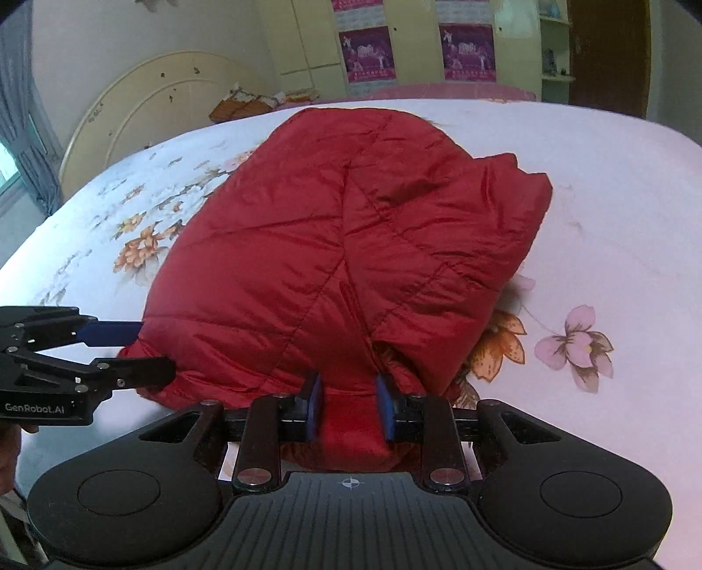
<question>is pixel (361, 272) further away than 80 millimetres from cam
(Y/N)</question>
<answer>Y</answer>
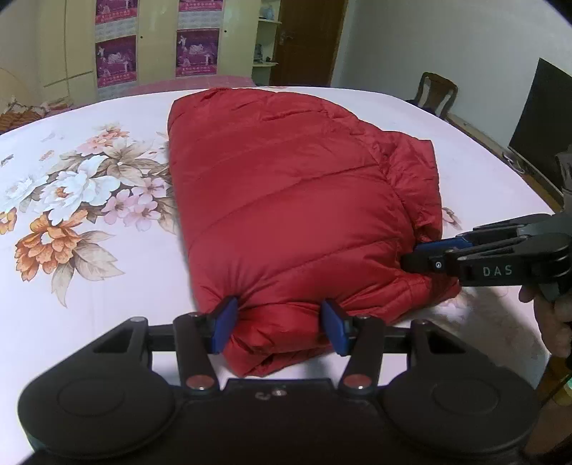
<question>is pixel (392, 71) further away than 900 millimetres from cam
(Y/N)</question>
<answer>Y</answer>
